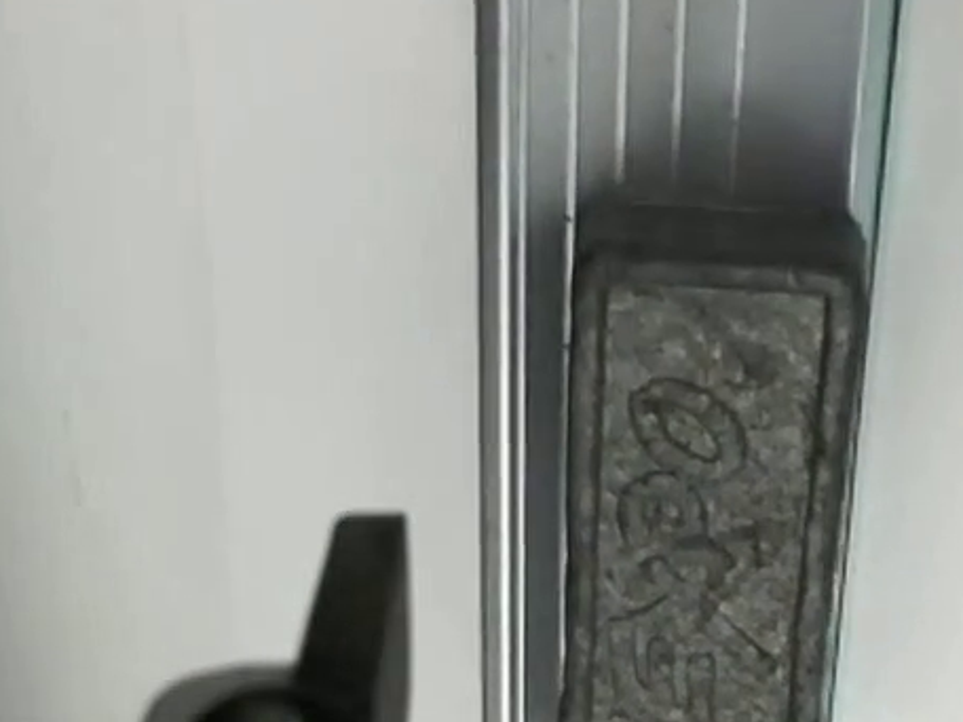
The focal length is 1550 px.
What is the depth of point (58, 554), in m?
0.735
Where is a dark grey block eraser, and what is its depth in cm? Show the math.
Pixel: (721, 290)
Edge pixels: (568, 527), (840, 542)
Size in the image = sqrt((840 - 568)^2 + (542 - 527)^2) = 272 px
True size ≈ 4.7 cm
Distance = focal length * true size / size in the image = 1550 * 4.7 / 272 = 26.8 cm
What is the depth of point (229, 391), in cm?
53.4
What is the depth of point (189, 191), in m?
0.520
